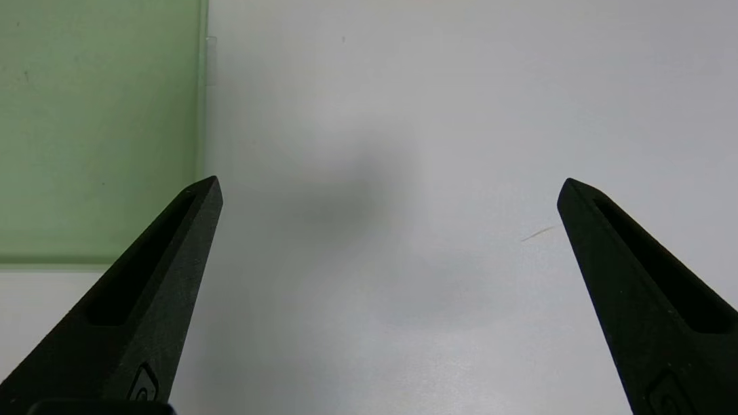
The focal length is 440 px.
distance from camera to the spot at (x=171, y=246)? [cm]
About 8.8 cm.

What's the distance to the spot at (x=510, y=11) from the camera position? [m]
About 0.280 m.

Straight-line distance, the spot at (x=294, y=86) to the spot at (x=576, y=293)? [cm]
About 20.9 cm.

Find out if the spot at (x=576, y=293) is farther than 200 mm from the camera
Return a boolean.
True

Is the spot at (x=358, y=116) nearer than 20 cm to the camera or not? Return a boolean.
False

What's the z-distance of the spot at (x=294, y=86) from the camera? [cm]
About 26.6 cm.

